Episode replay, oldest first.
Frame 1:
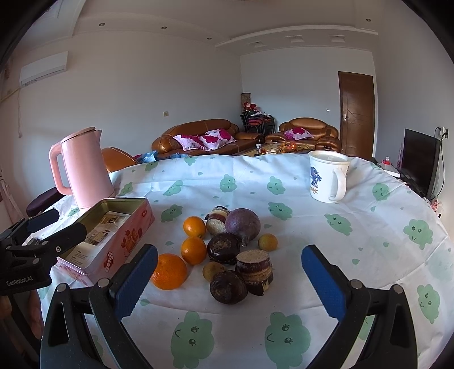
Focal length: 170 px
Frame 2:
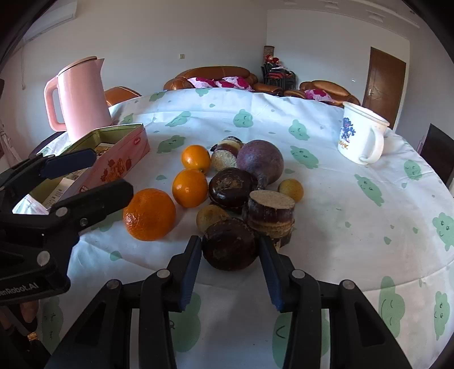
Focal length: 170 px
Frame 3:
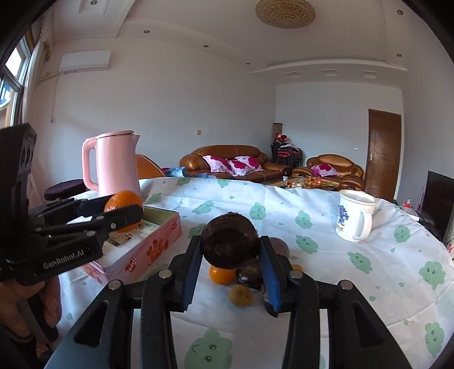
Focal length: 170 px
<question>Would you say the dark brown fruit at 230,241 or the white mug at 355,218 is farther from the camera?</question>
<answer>the white mug</answer>
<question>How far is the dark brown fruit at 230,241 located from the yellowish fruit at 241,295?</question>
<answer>4.3 inches</answer>
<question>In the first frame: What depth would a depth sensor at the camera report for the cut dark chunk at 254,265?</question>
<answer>6.7 inches</answer>
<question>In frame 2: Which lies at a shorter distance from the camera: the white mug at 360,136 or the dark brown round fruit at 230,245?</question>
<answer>the dark brown round fruit</answer>
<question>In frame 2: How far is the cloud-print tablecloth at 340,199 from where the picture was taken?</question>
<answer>7.1 inches</answer>
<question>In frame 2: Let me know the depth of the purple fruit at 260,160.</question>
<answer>6.6 inches</answer>
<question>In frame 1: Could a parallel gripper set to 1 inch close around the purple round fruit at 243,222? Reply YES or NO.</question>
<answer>NO</answer>
